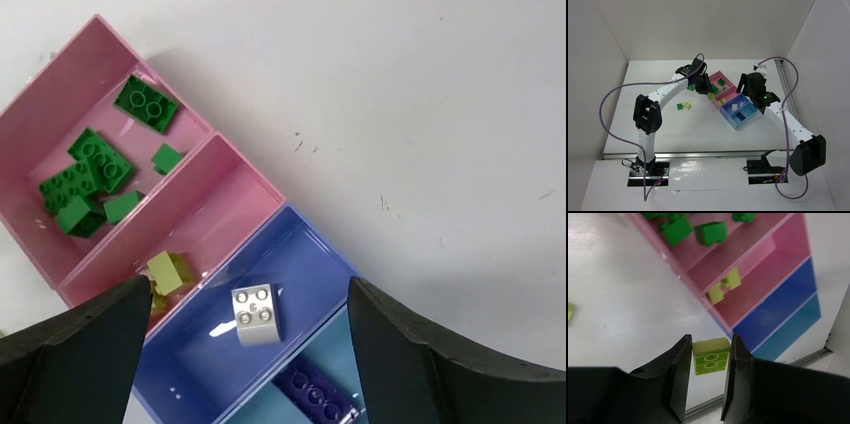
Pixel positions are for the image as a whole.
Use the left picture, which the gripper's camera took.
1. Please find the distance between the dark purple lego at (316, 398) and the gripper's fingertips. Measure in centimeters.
20.1 cm.
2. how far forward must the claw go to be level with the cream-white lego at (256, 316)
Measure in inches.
3.0 in.
